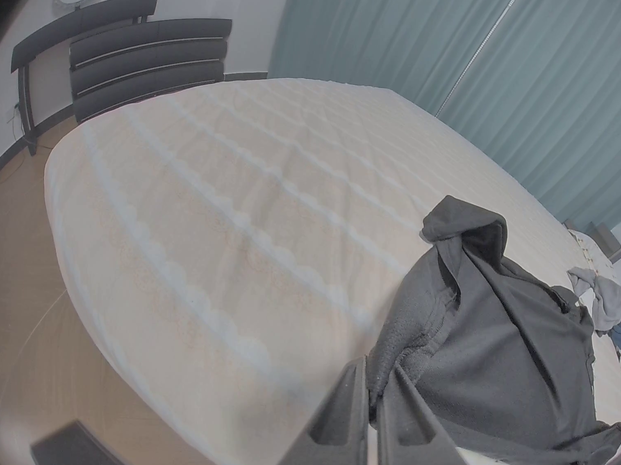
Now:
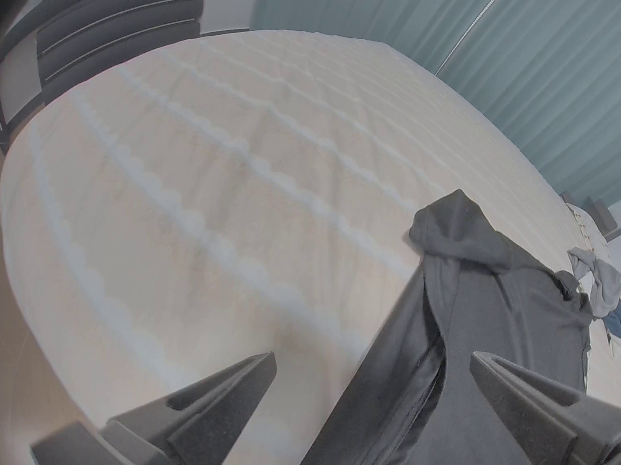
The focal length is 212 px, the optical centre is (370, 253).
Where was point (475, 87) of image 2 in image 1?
[475, 125]
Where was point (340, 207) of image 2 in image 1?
[350, 220]
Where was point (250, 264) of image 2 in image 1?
[282, 251]
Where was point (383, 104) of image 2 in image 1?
[386, 145]
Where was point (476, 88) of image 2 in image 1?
[476, 126]
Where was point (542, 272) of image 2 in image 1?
[535, 284]
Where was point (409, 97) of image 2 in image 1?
[409, 138]
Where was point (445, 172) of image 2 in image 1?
[439, 198]
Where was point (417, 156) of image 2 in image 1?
[414, 186]
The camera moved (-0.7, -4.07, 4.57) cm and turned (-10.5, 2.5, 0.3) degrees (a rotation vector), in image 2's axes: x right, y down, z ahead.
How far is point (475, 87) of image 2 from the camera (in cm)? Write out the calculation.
Same point in image 1: (475, 125)
Lens distortion: too large to triangulate
Depth ≈ 104.8 cm
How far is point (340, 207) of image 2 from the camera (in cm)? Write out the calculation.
Same point in image 1: (350, 220)
Lens distortion: small
Without the rotation = (350, 220) rotated by (10.5, -2.5, -0.3) degrees = (339, 178)
Parallax in y = 178 - 207 = -29 px
Pixels from centre = 178 - 253 = -75 px
Depth = (focal length · move down - pixels from centre · move ahead) / parallax = (212 · (-4.07) - (-75) · 4.57) / (-29) = (-862.84 - (-342.75)) / (-29) = -520.09 / (-29) = 17.9 cm
